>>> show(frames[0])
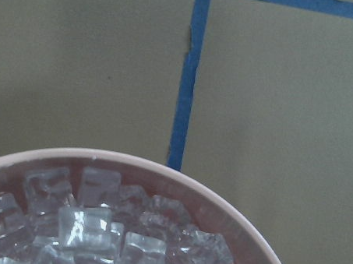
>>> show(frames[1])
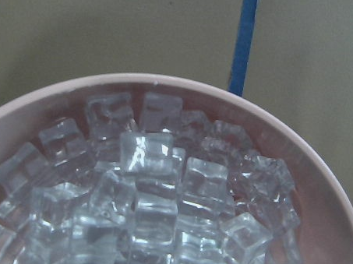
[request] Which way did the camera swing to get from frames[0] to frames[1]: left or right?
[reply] Left
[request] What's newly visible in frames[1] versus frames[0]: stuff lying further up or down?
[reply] Down
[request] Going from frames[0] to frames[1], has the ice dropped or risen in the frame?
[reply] Risen
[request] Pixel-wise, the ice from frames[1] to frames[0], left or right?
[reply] Left
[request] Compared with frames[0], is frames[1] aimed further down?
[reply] Yes
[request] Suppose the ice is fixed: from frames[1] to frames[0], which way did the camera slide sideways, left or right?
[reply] Right
